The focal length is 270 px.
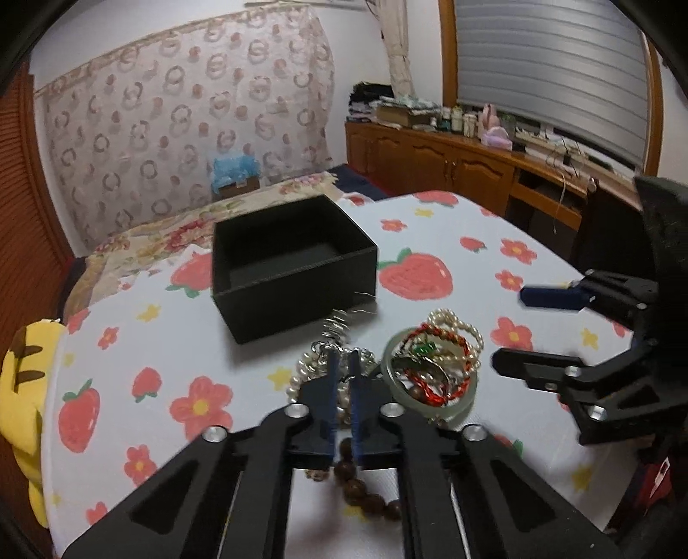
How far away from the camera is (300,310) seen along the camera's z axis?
207 millimetres

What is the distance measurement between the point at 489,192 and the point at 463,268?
1.163 metres

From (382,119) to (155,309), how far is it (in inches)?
75.24

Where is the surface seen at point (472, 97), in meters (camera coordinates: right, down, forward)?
(0.897, -1.358, 1.306)

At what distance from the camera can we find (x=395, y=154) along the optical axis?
5.344 ft

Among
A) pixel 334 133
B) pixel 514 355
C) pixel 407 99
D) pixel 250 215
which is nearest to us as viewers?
pixel 514 355

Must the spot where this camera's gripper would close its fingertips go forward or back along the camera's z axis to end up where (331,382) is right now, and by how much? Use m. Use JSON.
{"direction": "back", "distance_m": 0.034}

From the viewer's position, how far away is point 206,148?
1.554 m

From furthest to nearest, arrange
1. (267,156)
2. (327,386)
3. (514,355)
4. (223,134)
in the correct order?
(267,156) > (223,134) > (514,355) > (327,386)

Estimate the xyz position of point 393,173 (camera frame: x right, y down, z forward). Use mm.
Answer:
(356, -852, 1743)

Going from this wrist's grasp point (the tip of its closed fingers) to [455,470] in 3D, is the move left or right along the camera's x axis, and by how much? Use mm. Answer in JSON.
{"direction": "right", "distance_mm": 34}

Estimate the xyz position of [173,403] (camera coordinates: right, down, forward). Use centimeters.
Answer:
(-13.3, 8.7, 16.2)

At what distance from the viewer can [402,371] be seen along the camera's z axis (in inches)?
6.92

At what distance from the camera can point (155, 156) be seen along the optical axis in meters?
1.352

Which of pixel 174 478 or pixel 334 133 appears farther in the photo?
pixel 334 133

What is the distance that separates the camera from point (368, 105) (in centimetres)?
169.3

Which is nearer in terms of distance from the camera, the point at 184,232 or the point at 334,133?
the point at 184,232

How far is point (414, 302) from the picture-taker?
0.233 meters

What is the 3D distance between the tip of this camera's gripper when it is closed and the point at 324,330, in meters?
0.085

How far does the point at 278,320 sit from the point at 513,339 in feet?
0.661

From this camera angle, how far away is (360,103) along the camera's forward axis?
5.751 ft

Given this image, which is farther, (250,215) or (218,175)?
(218,175)

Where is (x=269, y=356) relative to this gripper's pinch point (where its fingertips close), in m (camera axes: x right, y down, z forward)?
(-0.057, 0.015, 0.067)

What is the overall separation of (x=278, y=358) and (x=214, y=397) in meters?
0.060

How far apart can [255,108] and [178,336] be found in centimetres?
200.9

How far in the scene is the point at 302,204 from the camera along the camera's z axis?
0.279m

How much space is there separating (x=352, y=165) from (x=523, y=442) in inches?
93.73
